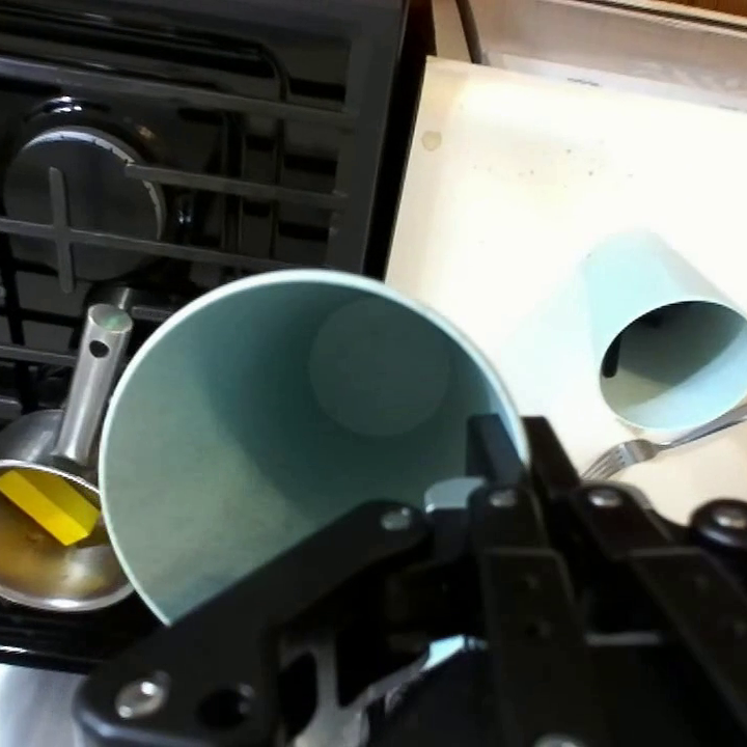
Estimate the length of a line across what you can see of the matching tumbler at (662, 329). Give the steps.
Physical size ≈ 8.7 cm
Edges: (600, 394), (709, 281)
Apparent size = √((709 - 600)² + (394 - 281)²) = 157 px
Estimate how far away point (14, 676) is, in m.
0.678
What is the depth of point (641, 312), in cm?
39.8
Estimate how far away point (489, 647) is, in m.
0.086
